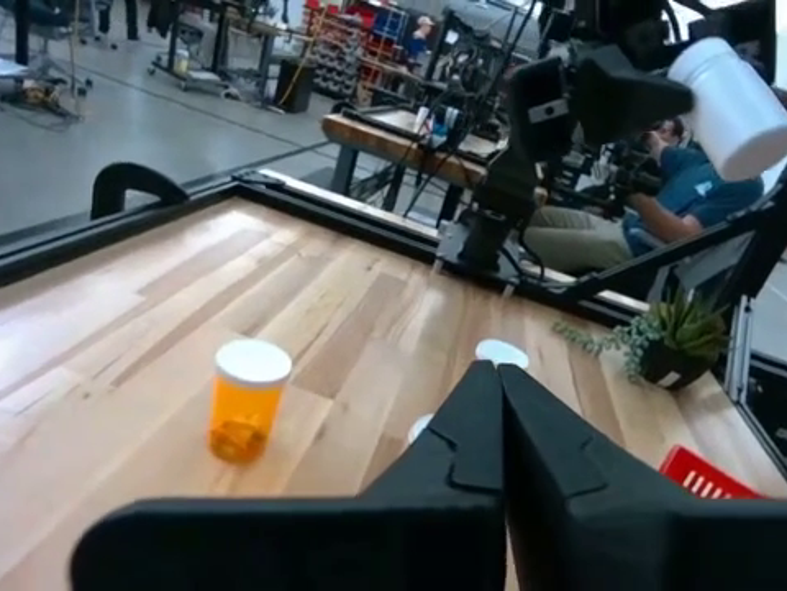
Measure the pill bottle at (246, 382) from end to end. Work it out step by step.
Physical span: about 7.9 cm
Endpoints: (223, 458), (260, 340)
Span in the image = sqrt((260 - 223)^2 + (458 - 340)^2) = 124 px
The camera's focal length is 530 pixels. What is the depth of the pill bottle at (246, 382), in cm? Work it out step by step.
Distance from the camera = focal length * physical span / span in the image = 530 * 7.9 / 124 = 33.8 cm
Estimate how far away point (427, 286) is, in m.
0.706
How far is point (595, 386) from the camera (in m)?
0.594
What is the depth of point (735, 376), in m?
0.693
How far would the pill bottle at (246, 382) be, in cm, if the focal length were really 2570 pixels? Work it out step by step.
Distance from the camera = focal length * physical span / span in the image = 2570 * 7.9 / 124 = 163.7 cm
